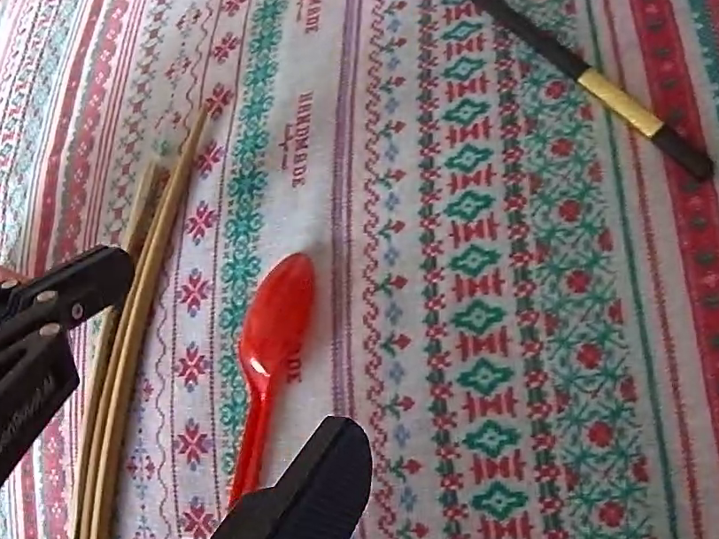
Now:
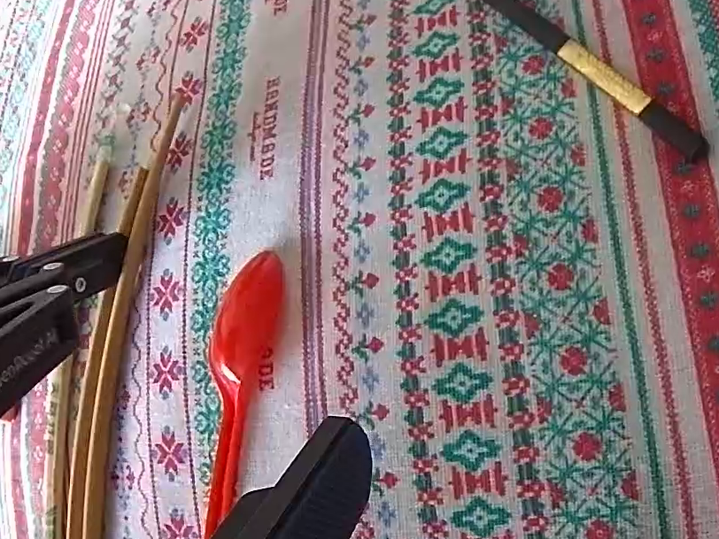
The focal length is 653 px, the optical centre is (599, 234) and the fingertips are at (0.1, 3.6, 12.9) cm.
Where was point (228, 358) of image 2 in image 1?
[256, 353]
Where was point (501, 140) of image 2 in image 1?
[525, 157]
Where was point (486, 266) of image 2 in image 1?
[509, 271]
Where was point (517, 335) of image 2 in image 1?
[537, 333]
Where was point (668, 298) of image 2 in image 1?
[676, 300]
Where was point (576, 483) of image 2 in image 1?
[590, 467]
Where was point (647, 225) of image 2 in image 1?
[658, 235]
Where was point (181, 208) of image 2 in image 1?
[210, 211]
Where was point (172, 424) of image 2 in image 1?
[196, 416]
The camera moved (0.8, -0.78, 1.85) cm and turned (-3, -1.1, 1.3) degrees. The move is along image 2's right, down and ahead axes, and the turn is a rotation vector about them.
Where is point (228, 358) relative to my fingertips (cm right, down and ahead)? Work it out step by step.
Match in image 1: (256, 353)
Lens distortion: too large to triangulate
Estimated depth ≈ 17.9 cm
Right of the camera ≈ -11.7 cm
Down from the camera ≈ 3.9 cm
From the fingertips = (right, down, depth) − fingertips = (-11.7, 3.9, 17.9) − (0.1, 3.6, 12.9) = (-11.8, 0.3, 5.0) cm
Between the fingers? no
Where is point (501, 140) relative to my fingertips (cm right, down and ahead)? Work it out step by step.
Match in image 1: (525, 157)
Lens distortion: small
With the camera's turn undone = (525, 157) rotated by (3, 1.1, -1.3) degrees = (535, 124)
Parallax in x = 535 − 501 = 34 px
Pixels from centre = 535 − 599 = -64 px
Depth = (focal length × move right − pixels from centre × move ahead) / parallax = (653 × 0.8 − (-64) × 1.85) / 34 = (522.4 − (-118.4)) / 34 = 640.8 / 34 = 18.8 cm
Right of the camera = (x − centre x) × depth / focal length = (501 − 599) × 18.8 / 653 = -2.8 cm
Down from the camera = (y − centre y) × depth / focal length = (140 − 234) × 18.8 / 653 = -2.7 cm
From the fingertips = (right, down, depth) − fingertips = (-2.8, -2.7, 18.8) − (0.1, 3.6, 12.9) = (-2.9, -6.3, 5.9) cm
Between the fingers? no
